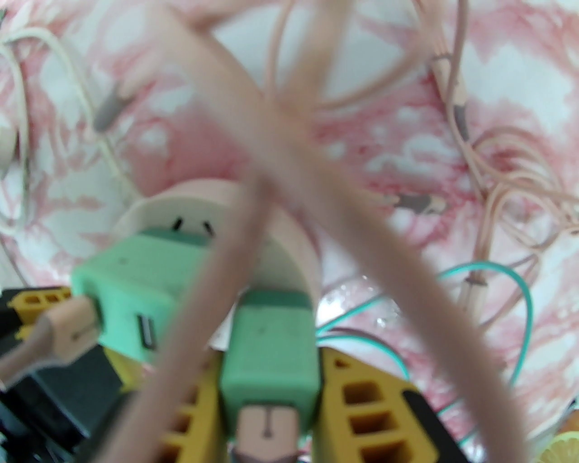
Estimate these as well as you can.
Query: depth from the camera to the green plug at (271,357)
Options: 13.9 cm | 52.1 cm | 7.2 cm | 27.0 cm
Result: 7.2 cm
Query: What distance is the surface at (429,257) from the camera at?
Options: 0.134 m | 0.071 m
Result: 0.134 m
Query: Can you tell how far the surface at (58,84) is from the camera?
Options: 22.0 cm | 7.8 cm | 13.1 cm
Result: 13.1 cm
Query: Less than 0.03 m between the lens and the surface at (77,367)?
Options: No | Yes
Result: No
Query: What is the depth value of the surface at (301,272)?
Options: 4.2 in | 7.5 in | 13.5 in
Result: 4.2 in
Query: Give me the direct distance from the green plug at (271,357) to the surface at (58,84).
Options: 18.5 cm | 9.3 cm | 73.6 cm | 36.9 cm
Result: 18.5 cm
